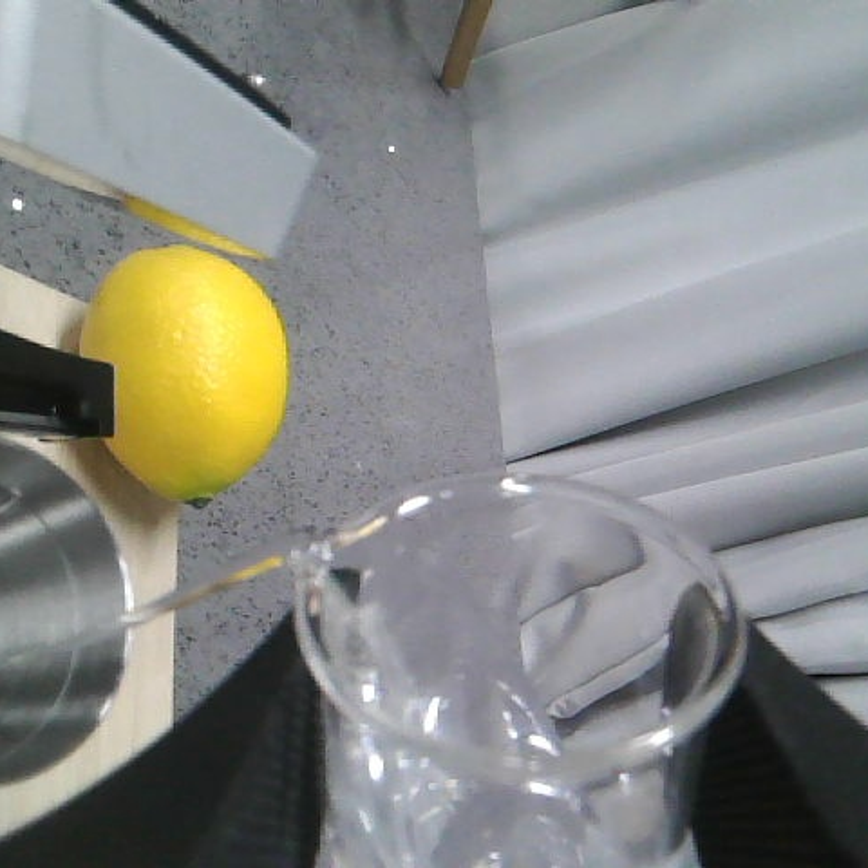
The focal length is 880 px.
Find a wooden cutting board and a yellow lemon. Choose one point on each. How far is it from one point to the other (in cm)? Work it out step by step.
Wooden cutting board: at (0, 297), depth ≈ 28.3 cm
Yellow lemon: at (188, 330), depth ≈ 27.7 cm
Offset in the image plane ≈ 6.2 cm
Depth offset = 28.3 - 27.7 = 0.6 cm
Straight-line distance = sqrt(offset in the image plane^2 + depth offset^2) = sqrt(6.2^2 + 0.6^2) = 6.2 cm
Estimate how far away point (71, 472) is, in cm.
29.0
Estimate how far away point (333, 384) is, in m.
0.469
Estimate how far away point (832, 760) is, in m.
0.077
